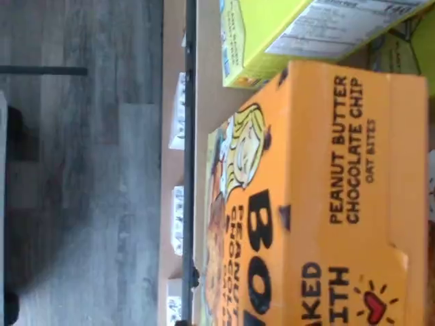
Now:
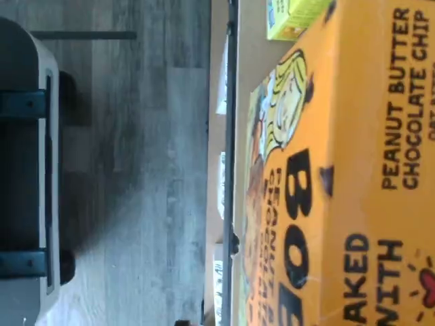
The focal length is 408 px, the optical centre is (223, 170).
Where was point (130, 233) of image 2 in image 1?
[79, 271]
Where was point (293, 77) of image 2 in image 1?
[252, 126]
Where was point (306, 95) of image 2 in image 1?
[264, 143]
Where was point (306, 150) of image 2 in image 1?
[267, 191]
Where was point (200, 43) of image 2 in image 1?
[152, 80]
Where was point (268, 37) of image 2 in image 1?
[224, 85]
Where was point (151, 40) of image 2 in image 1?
[102, 76]
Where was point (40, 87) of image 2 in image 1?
out of view
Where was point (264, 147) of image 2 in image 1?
[225, 186]
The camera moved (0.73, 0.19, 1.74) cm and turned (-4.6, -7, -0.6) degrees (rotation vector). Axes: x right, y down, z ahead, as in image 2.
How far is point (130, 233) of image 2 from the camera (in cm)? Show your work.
Same point in image 1: (79, 271)
Lens distortion: small
With the camera's turn undone = (79, 271) rotated by (4.6, 7, 0.6) degrees = (134, 233)
Disparity in x = 134 - 130 = 4 px, too small to triangulate
Estimated depth ≈ 98.7 cm
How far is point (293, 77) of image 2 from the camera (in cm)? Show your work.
Same point in image 1: (252, 126)
Lens distortion: small
With the camera's turn undone = (252, 126) rotated by (4.6, 7, 0.6) degrees = (304, 92)
Disparity in y = 92 - 77 = 15 px
Pixels from centre = 92 - 170 = -78 px
Depth = (focal length · move down - pixels from centre · move ahead) / disparity = (408 · 0.19 - (-78) · 1.74) / 15 = (77.52 - (-135.72)) / 15 = 213.24 / 15 = 14.2 cm
